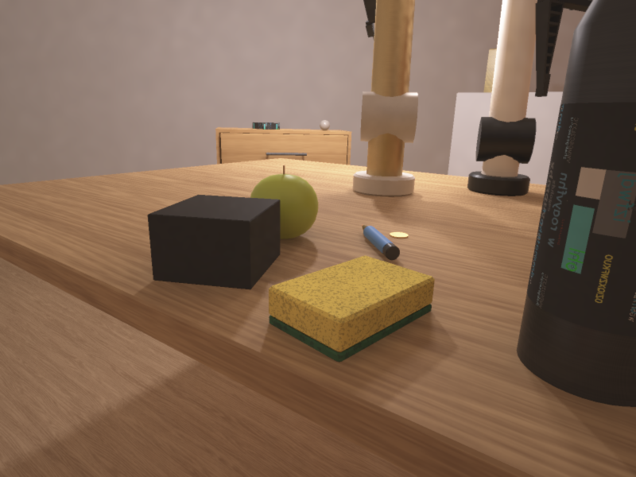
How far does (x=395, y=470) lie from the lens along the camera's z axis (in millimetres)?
1108

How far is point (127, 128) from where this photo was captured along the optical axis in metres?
2.605

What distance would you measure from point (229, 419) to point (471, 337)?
116.8cm

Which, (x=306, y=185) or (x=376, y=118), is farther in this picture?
(x=376, y=118)

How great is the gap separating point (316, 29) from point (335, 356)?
2.771 meters

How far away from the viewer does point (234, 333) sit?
0.279 m

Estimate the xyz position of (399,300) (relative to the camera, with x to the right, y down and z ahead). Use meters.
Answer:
(0.055, 0.042, 0.281)

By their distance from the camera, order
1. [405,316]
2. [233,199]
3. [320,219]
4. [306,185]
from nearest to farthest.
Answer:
[405,316] < [233,199] < [306,185] < [320,219]

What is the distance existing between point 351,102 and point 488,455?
9.247 feet

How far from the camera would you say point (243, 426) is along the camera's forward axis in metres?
1.249

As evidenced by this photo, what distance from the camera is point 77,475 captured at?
1.065 metres

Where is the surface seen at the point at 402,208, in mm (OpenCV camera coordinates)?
(138, -49, 681)

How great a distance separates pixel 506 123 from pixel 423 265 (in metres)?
0.533

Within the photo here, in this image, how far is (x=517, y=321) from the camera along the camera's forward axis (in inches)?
12.07

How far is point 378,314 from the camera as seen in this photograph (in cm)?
26.5

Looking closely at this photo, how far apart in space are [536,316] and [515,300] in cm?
11.0

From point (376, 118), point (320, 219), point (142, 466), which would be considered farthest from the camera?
point (142, 466)

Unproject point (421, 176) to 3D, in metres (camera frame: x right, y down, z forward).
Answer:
(0.268, -0.161, 1.079)

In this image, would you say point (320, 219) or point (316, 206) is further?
point (320, 219)

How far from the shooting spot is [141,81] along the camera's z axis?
8.356 feet

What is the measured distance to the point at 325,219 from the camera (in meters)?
0.593

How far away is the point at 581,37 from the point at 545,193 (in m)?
0.079

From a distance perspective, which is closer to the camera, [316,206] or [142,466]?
[316,206]
